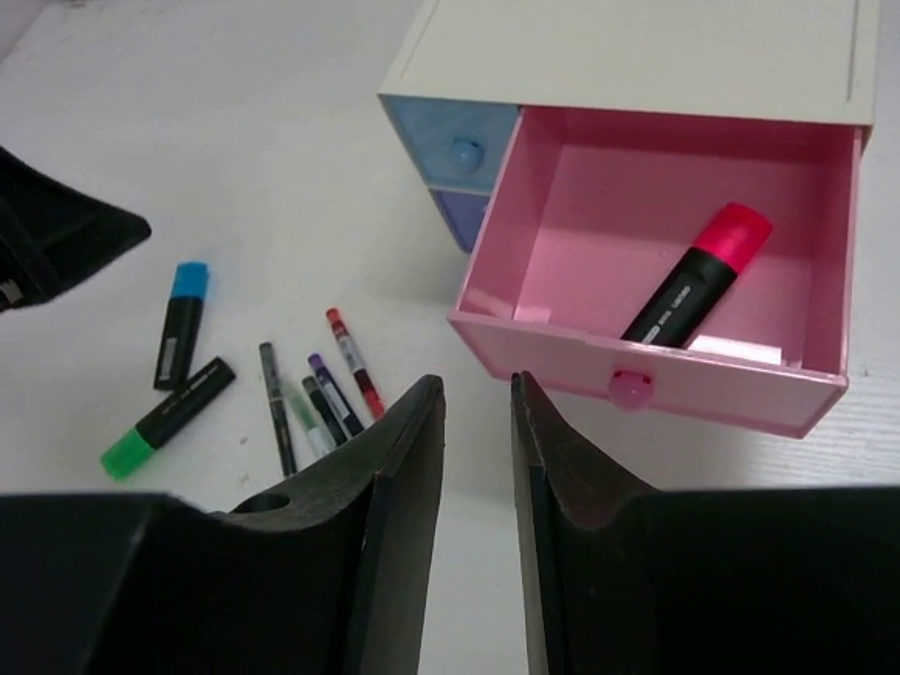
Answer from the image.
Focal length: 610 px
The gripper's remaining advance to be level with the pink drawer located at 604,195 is 19 cm.
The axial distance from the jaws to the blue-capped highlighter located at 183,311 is 22 cm.
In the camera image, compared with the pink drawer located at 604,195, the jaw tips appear lower.
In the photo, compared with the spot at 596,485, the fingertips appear higher.
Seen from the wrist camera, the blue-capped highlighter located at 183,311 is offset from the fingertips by 23 cm left.
